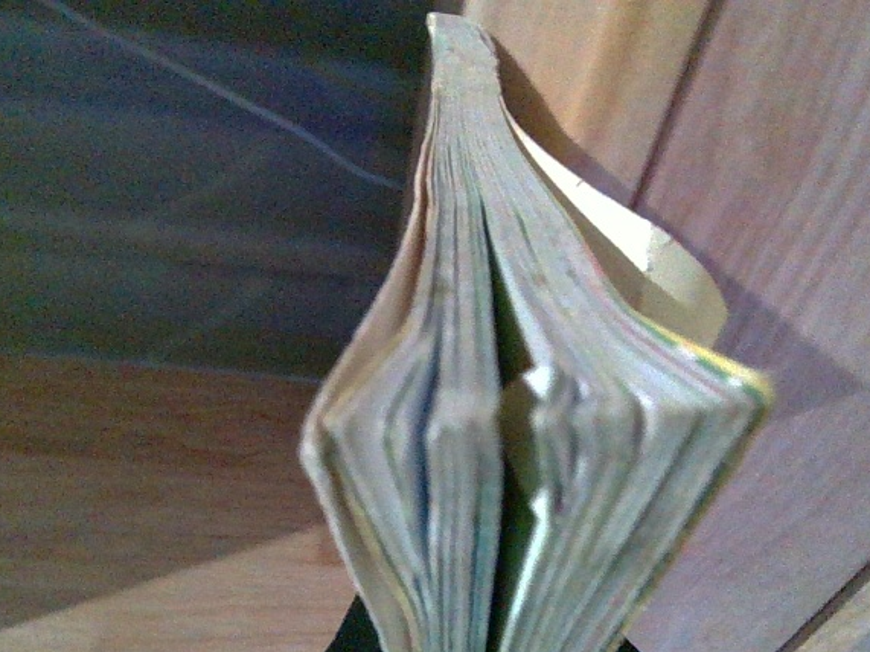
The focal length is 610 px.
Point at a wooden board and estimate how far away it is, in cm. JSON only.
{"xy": [770, 178], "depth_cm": 12.7}
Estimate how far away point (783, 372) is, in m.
0.161
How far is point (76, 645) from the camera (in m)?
0.298
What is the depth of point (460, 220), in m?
0.075
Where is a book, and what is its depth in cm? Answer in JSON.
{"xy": [526, 427], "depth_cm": 5.5}
